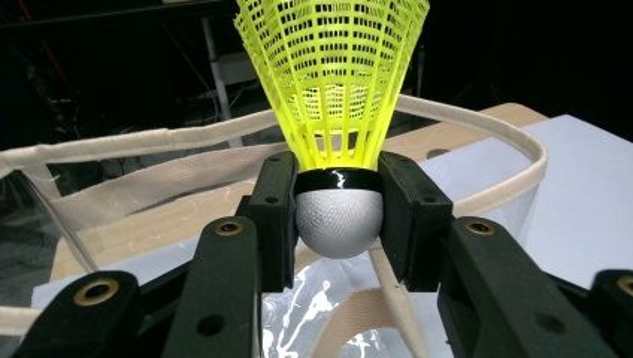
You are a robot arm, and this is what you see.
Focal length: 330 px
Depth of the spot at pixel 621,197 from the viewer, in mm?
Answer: 405 mm
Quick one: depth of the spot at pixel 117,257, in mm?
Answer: 375 mm
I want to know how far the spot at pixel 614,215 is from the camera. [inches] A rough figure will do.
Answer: 15 in
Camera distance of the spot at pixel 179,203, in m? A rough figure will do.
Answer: 0.44 m
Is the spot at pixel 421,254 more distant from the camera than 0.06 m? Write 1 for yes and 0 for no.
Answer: 1
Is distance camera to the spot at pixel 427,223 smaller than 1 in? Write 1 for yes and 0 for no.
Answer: 0
